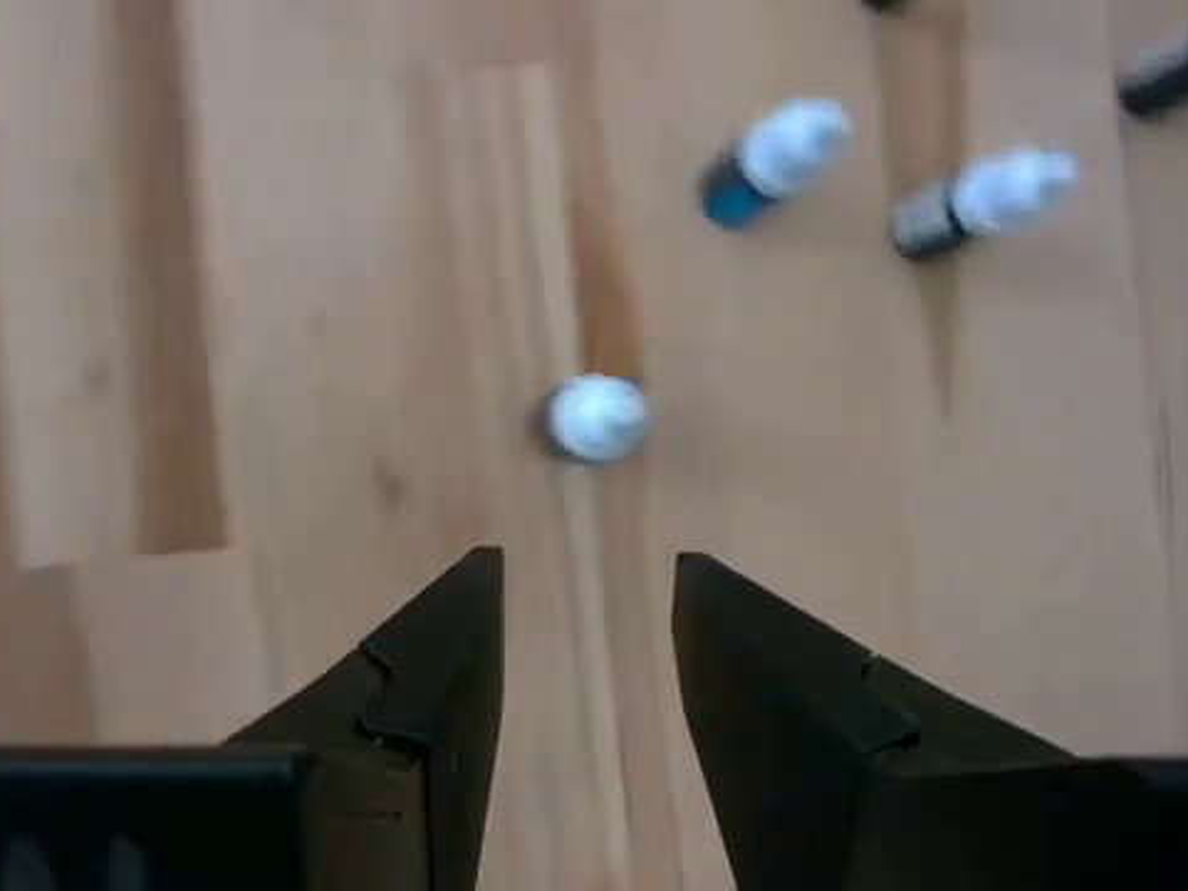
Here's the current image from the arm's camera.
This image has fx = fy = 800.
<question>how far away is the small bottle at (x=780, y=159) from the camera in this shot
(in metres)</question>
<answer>The camera is 0.178m from the small bottle at (x=780, y=159).</answer>
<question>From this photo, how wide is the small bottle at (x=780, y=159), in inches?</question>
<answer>0.7in, roughly.</answer>
